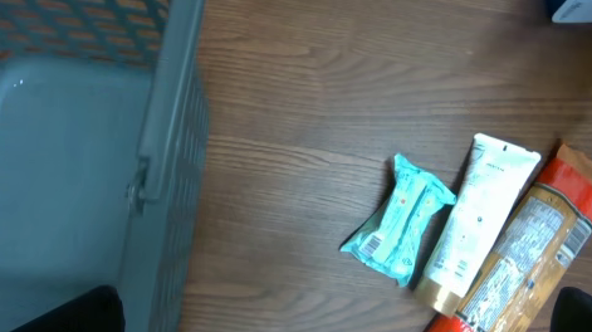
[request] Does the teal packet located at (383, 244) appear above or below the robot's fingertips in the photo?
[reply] Above.
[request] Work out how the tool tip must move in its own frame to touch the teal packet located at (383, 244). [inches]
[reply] 2.2 in right; 7.8 in down; 11.2 in forward.
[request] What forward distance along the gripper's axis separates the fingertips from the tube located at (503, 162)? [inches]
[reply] 13.8 in.
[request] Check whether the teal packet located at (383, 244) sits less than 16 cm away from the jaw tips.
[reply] No.
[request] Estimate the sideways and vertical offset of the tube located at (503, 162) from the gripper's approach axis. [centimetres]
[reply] 19.6 cm right; 13.1 cm down.
